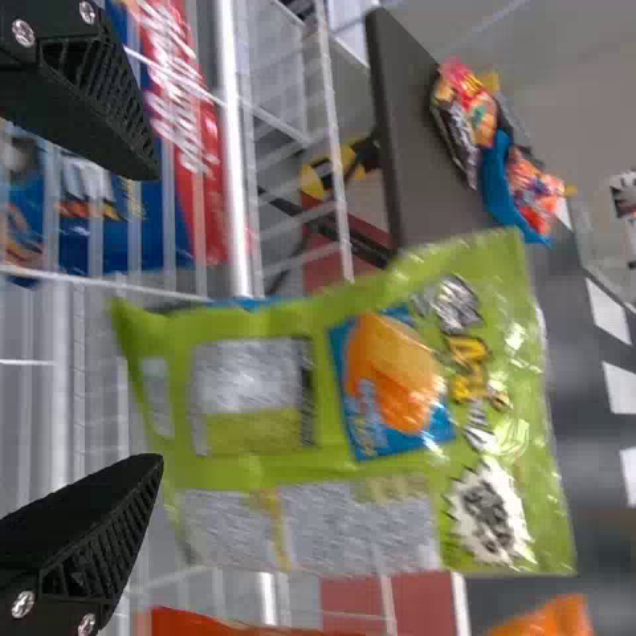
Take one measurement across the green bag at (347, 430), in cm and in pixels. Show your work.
Physical span ~ 13.7 cm
Edges: (321, 290), (374, 573)
Span in the image = sqrt((374 - 321)**2 + (573 - 290)**2) = 288 px
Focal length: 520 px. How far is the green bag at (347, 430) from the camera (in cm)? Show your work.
Distance = focal length * physical span / span in the image = 520 * 13.7 / 288 = 24.7 cm
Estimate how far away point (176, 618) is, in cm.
27.5
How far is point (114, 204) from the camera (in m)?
0.352
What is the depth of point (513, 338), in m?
0.241
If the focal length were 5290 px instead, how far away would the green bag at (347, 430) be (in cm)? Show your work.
Distance = focal length * physical span / span in the image = 5290 * 13.7 / 288 = 251.6 cm
